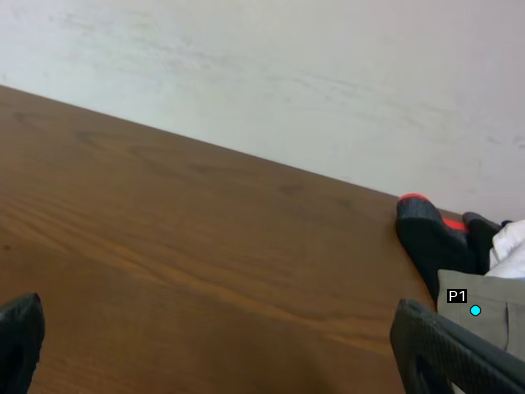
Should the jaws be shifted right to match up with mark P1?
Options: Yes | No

Yes

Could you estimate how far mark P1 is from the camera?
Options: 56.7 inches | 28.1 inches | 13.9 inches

13.9 inches

